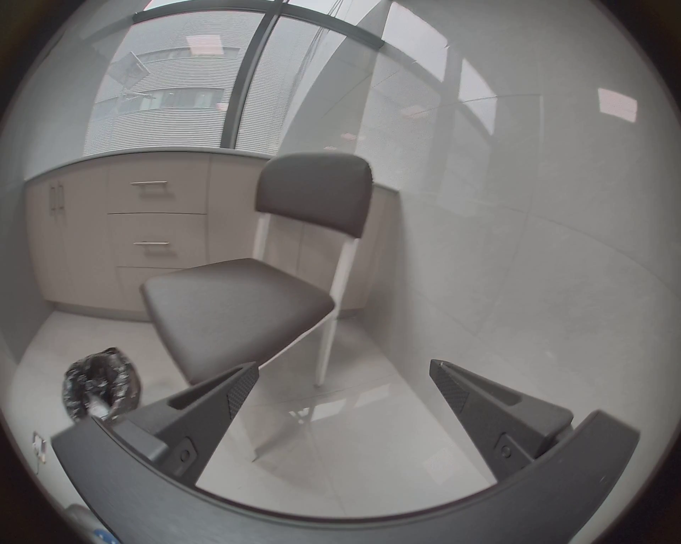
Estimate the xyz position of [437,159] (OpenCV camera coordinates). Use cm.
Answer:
(38.1, -44.4, 60.0)

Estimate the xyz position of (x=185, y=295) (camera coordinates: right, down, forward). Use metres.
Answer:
(-0.318, 0.046, 0.306)

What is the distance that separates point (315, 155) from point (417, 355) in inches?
32.25

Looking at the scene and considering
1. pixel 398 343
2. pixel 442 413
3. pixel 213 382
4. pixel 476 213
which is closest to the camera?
pixel 213 382

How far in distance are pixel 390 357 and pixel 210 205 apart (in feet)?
3.366

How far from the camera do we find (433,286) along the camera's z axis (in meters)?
0.653

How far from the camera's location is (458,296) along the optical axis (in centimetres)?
55.5

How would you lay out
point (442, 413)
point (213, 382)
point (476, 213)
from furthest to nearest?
point (442, 413)
point (476, 213)
point (213, 382)

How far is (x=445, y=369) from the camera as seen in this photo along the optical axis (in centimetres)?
7.3

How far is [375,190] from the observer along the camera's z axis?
0.790 meters

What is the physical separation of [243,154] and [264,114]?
57.1 centimetres

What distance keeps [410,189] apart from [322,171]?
1.586 feet

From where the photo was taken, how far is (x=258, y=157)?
1.813 feet

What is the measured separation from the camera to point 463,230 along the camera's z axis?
0.537m

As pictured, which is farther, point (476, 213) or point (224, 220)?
point (224, 220)

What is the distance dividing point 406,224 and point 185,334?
82.6 cm

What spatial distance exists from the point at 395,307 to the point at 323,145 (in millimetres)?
1045

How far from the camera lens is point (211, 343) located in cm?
22.7

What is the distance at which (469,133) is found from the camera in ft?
1.507

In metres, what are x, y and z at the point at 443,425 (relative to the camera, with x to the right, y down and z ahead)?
(0.413, 0.609, 0.535)

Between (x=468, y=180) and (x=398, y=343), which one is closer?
(x=468, y=180)

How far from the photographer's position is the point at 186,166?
456 mm

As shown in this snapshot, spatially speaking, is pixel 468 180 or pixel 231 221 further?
pixel 231 221
